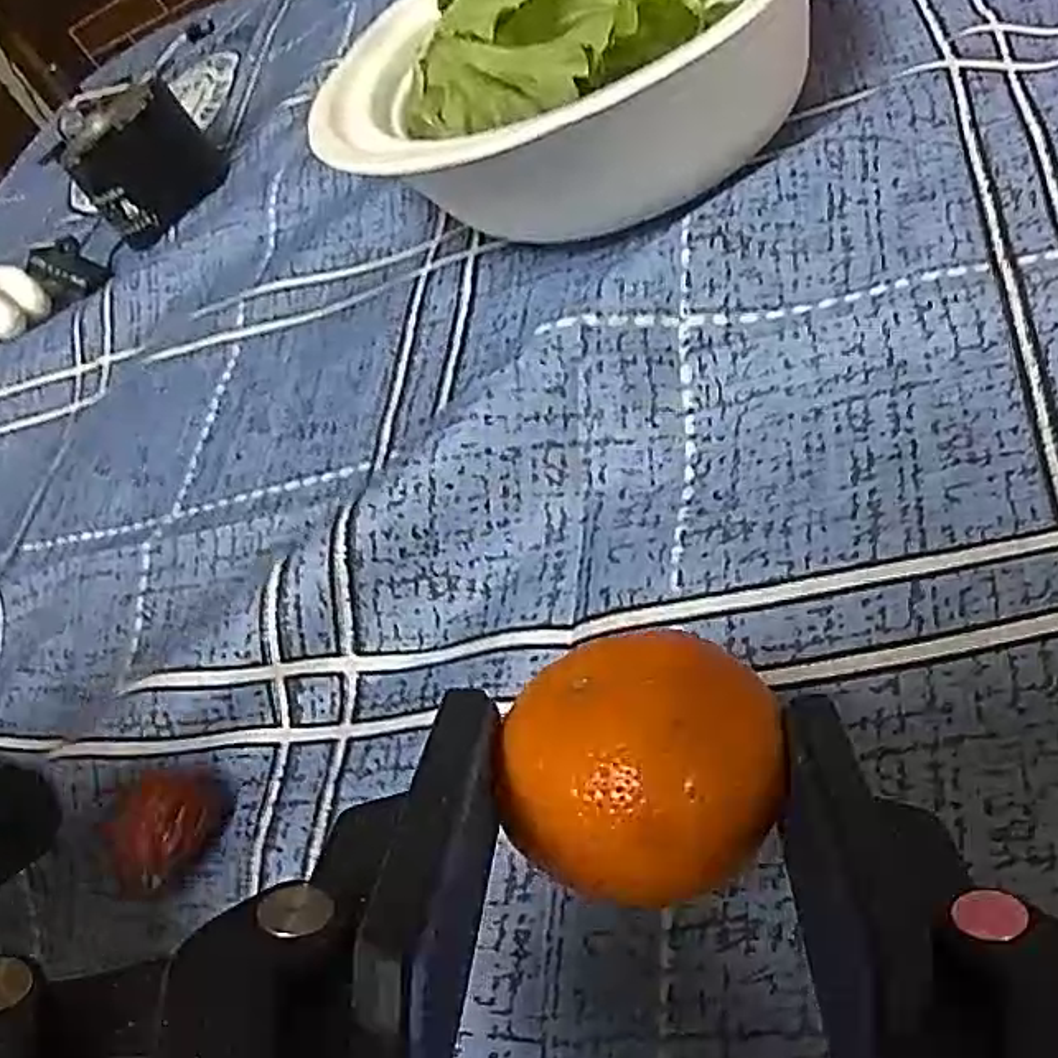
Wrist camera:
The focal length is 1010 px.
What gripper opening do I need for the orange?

I'd say 0.032 m.

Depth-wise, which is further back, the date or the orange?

Looks like the date.

